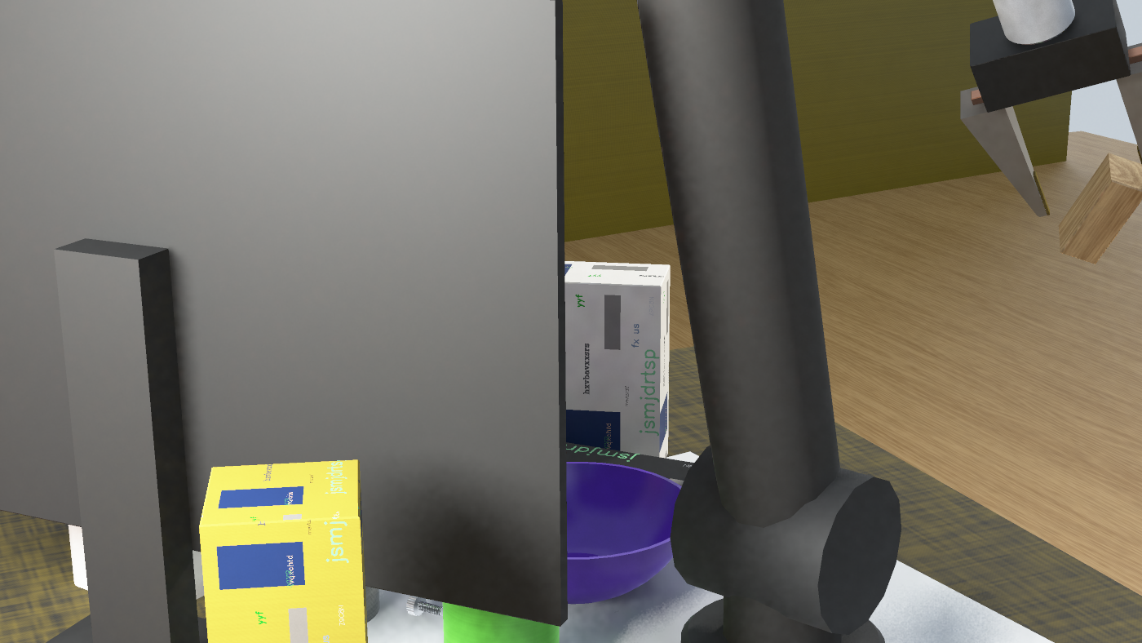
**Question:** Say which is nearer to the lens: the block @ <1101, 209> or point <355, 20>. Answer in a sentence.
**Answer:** The closer one is point <355, 20>.

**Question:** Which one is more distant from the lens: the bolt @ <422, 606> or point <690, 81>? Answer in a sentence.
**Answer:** The bolt @ <422, 606>, it's more distant.

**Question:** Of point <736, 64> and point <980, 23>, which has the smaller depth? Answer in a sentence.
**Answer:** Point <736, 64> is in front.

